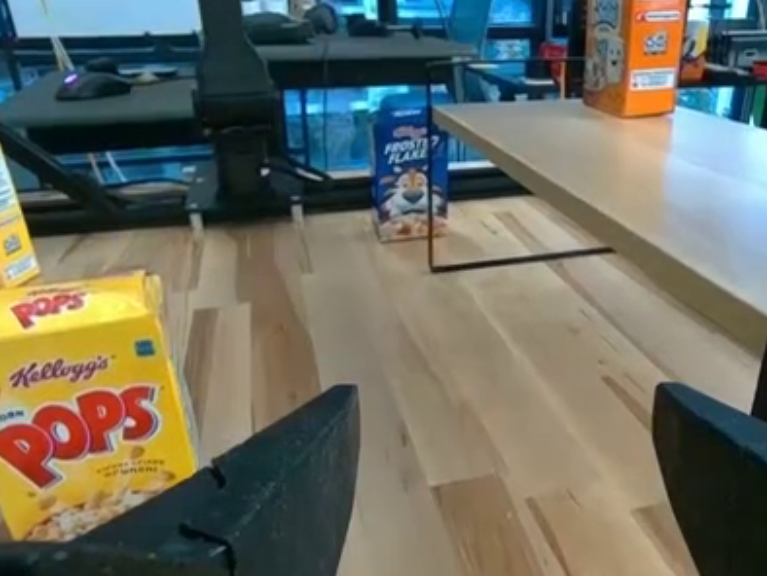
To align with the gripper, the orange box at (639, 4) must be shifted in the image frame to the left.
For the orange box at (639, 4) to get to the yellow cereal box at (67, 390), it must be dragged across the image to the left.
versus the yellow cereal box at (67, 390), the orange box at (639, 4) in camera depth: farther
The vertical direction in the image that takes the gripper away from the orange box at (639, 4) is down.
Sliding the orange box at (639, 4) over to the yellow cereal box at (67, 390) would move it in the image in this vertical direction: down.
